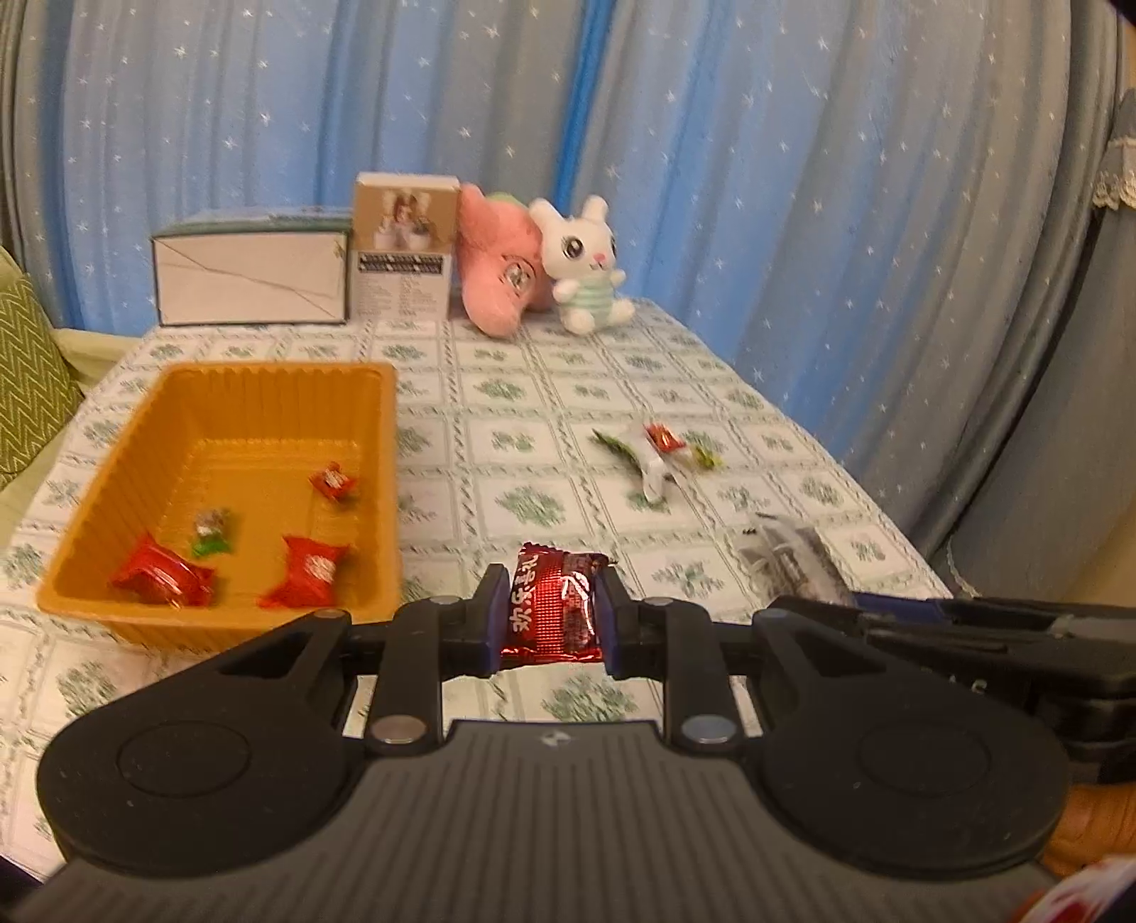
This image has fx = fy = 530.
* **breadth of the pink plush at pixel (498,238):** 4.4 inches
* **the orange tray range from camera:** 16.1 inches
